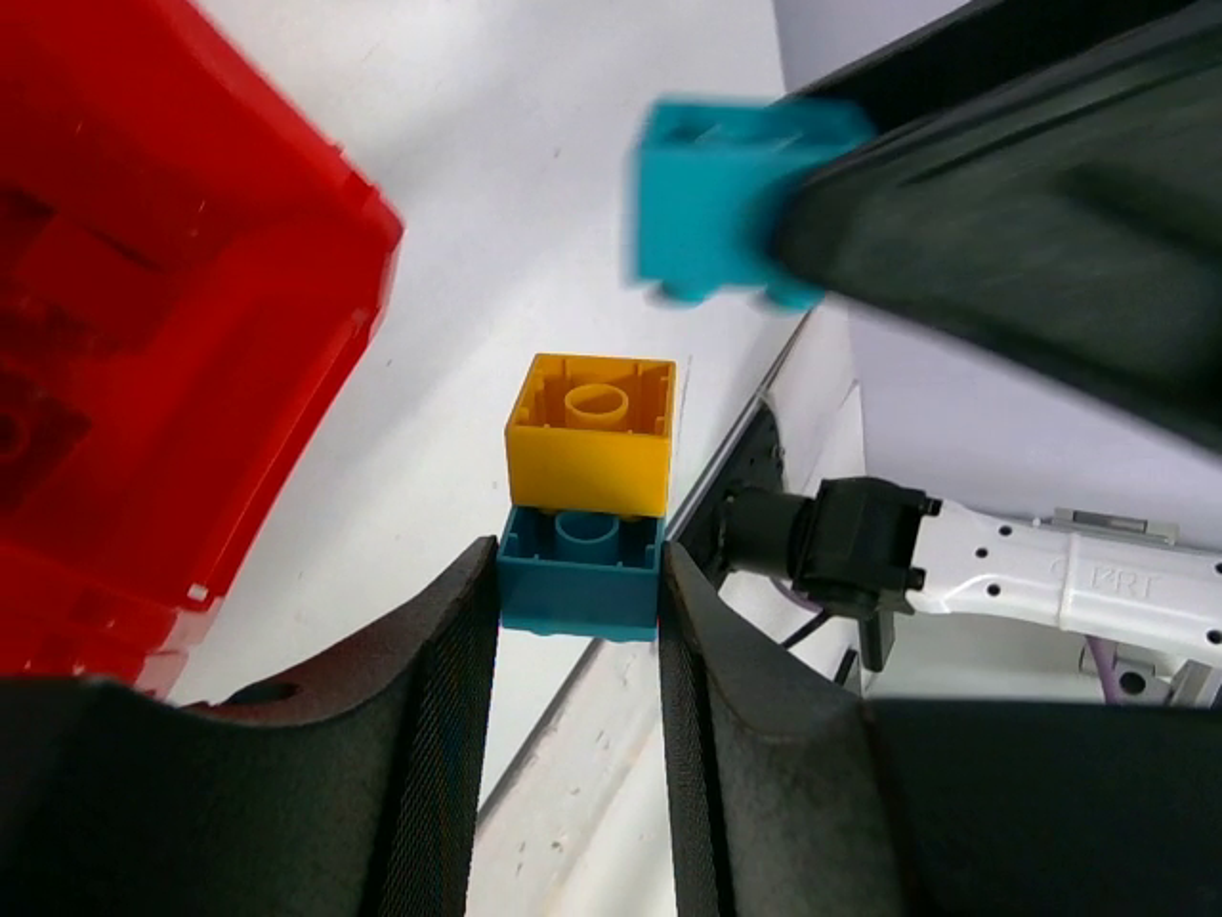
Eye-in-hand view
### Can you estimate how wide the yellow brick at 587,434 actually is in m? Number only.
0.030

### Give me the range from the camera to the blue brick at 718,167. (Unit: m) Number only.
0.095

### Estimate depth: the yellow brick at 587,434. (Unit: m) Number only.
0.136

